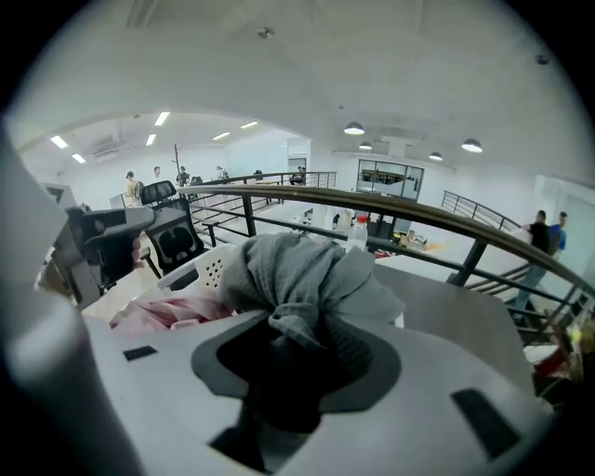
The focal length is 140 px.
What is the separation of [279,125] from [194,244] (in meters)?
3.19

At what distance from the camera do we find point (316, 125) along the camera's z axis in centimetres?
381.0

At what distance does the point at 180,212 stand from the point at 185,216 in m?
0.06

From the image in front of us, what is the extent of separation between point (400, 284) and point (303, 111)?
4452 mm

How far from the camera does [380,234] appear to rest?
741.3 centimetres

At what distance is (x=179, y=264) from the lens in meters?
1.14

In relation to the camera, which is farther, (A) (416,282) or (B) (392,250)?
(B) (392,250)

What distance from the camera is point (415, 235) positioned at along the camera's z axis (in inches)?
247.07

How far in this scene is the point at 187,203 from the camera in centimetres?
120.5

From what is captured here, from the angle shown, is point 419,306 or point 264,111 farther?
point 264,111

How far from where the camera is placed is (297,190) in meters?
0.73

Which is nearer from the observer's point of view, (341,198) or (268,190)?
(341,198)

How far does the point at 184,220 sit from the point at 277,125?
3.00 meters

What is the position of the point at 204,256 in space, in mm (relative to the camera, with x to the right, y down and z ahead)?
(-196, 31, 261)

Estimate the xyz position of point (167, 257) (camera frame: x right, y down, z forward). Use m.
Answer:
(-1.255, 0.161, 1.055)

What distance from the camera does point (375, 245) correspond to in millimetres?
674

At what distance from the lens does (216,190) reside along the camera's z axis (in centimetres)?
109.9
